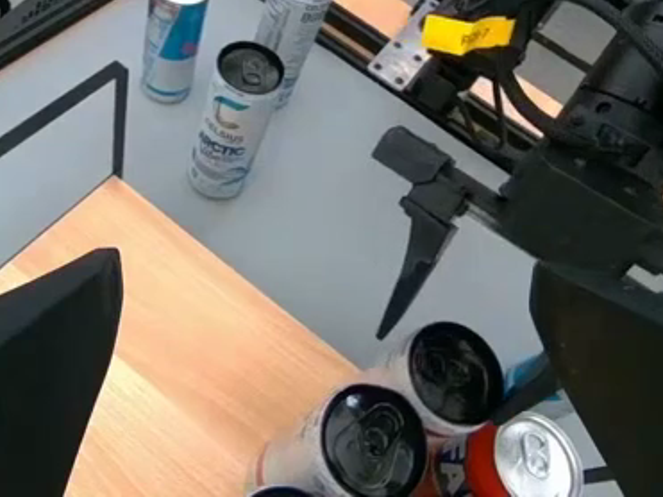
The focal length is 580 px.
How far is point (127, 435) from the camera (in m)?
0.380
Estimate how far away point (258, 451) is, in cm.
39.5
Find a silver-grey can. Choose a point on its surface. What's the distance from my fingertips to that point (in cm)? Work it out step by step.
Where the fingertips would meet: pixel (322, 281), depth ~ 11.0 cm
Silver-grey can: pixel (251, 68), depth ~ 44.8 cm
Forward = object depth - fingertip depth = 44.8 - 11.0 = 33.8 cm
Right of the fingertips ~ -2.4 cm
Down from the fingertips ~ -10.5 cm
Total distance = sqrt(forward**2 + right**2 + down**2) = sqrt(33.8**2 + (-2.4)**2 + (-10.5)**2) = 35.5 cm
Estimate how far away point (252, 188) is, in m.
0.566
